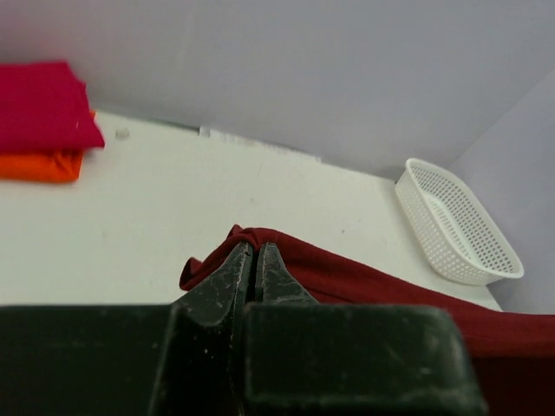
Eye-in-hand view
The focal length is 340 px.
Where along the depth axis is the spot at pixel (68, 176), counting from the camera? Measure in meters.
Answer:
Approximately 0.495 m.
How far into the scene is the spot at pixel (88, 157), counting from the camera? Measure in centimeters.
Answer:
Approximately 55.5 cm.
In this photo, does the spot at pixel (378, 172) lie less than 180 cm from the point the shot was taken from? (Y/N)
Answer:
Y.
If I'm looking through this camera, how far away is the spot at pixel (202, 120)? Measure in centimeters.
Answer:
Approximately 74.8 cm.
